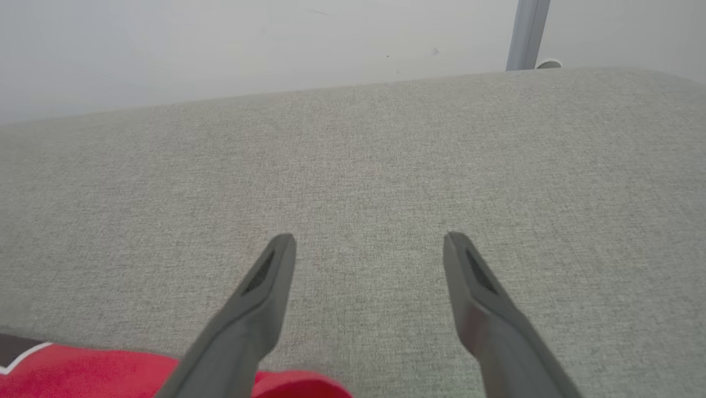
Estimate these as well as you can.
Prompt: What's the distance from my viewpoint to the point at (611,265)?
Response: Approx. 19 centimeters.

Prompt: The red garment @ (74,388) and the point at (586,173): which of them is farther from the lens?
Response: The point at (586,173).

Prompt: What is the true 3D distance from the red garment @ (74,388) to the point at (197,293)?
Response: Approx. 6 centimeters.

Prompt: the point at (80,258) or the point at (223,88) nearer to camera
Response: The point at (80,258).

